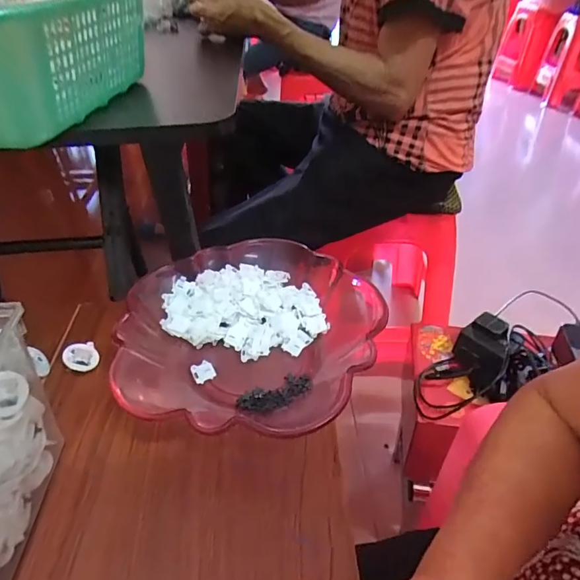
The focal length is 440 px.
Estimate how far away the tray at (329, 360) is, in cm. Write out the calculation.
Edge pixels: (115, 328), (385, 326)
Real span ≈ 26.7 cm
Span in the image = √((385 - 115)² + (328 - 326)²) = 270 px
Depth = focal length × real span / span in the image = 440 × 26.7 / 270 = 43.5 cm
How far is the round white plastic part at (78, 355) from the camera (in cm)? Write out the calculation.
Edge pixels: (61, 357), (100, 357)
Real span ≈ 3.9 cm
Span in the image = 100 - 61 = 39 px
Depth = focal length × real span / span in the image = 440 × 3.9 / 39 = 44.0 cm
